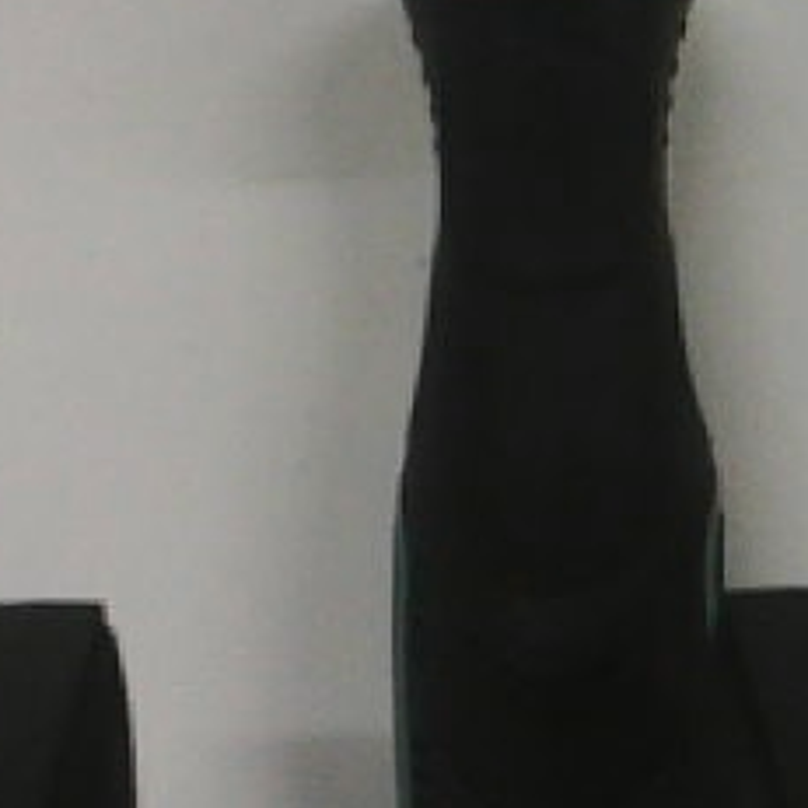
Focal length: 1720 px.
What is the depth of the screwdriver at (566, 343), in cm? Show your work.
Real size ≈ 2.4 cm
Edge pixels: (425, 345), (684, 343)
Apparent size = √((684 - 425)² + (345 - 343)²) = 259 px
Distance = focal length × real size / apparent size = 1720 × 2.4 / 259 = 15.9 cm
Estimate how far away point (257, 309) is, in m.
0.182
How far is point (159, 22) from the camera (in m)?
0.181
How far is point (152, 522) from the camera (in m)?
0.183
